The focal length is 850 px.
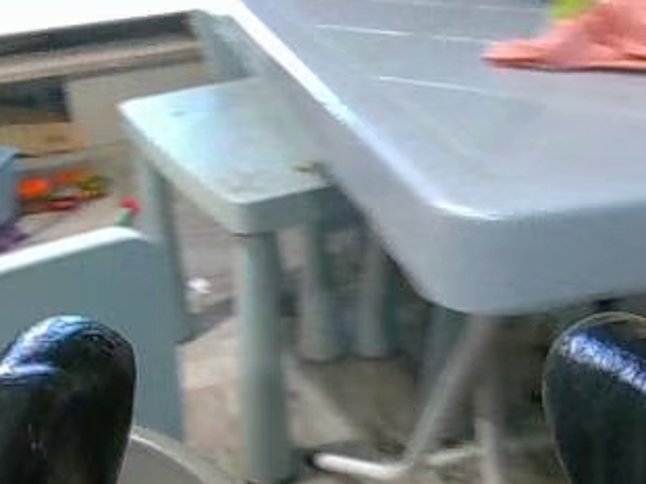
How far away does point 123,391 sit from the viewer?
3.84 inches

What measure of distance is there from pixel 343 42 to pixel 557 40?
0.465 ft

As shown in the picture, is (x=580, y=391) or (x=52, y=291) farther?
(x=52, y=291)

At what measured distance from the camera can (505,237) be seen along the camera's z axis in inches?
12.67

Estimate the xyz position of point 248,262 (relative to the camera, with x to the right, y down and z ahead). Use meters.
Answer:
(-0.095, 0.028, 1.084)

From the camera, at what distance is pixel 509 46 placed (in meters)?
0.514

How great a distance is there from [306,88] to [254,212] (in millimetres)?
534

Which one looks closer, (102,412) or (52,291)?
(102,412)

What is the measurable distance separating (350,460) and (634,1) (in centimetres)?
83.7

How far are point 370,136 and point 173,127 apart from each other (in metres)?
0.920

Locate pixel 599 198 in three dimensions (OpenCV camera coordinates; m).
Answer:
(0.105, -0.016, 0.328)

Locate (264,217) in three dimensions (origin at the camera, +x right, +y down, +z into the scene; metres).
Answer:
(-0.072, -0.029, 1.048)

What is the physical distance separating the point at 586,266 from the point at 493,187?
47 mm

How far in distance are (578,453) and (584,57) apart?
43.7 centimetres

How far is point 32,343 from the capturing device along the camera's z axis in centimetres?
8.9

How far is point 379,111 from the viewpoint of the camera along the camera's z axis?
0.437 m

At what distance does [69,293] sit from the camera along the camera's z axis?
560mm

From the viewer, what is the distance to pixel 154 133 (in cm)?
126.1

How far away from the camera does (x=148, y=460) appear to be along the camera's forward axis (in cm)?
44.6

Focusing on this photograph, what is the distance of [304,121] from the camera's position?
527 millimetres
